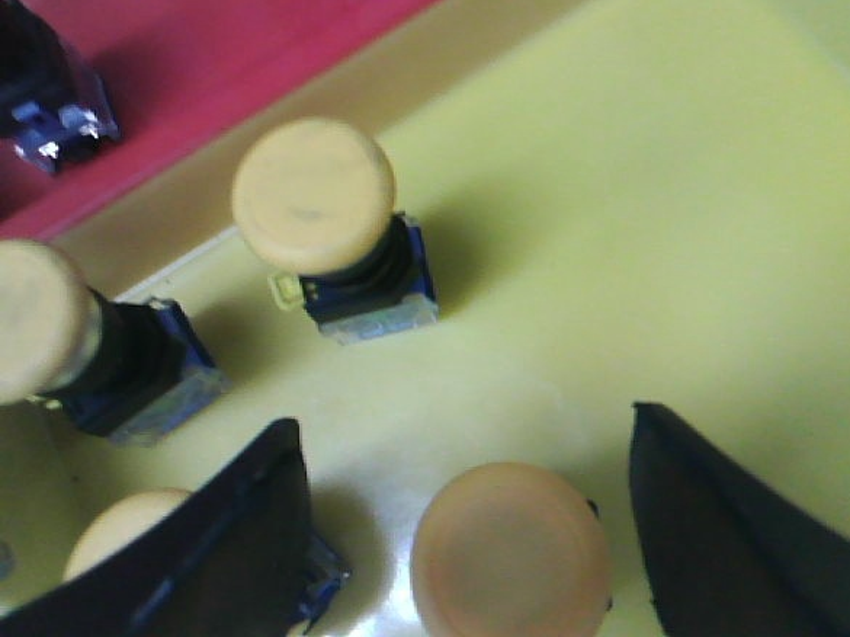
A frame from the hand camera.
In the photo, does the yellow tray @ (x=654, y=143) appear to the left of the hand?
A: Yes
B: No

B

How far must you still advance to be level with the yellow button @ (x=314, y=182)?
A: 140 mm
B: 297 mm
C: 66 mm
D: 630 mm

C

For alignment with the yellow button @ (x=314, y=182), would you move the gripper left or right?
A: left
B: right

A

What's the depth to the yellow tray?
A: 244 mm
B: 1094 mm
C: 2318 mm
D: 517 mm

A

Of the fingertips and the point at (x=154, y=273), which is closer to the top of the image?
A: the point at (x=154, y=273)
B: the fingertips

A

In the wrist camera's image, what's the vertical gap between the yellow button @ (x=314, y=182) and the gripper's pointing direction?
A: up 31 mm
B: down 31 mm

A

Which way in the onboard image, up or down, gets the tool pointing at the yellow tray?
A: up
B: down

A

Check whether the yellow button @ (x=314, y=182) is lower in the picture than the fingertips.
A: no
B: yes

A

